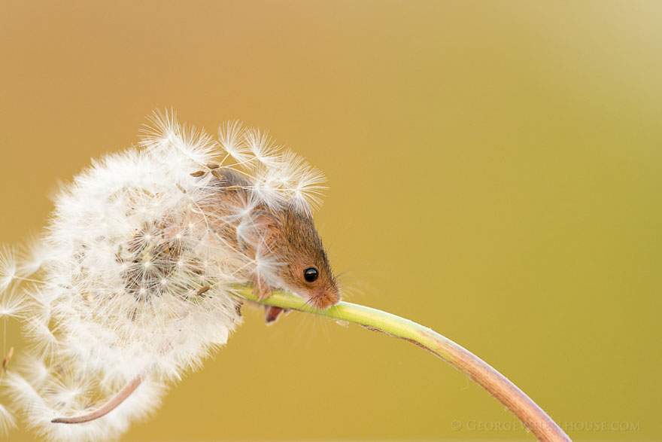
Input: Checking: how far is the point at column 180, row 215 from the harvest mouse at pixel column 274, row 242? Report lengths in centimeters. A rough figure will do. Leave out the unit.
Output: 2
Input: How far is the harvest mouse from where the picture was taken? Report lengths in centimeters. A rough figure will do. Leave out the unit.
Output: 18
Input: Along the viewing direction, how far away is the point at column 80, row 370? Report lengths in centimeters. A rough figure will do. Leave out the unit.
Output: 19
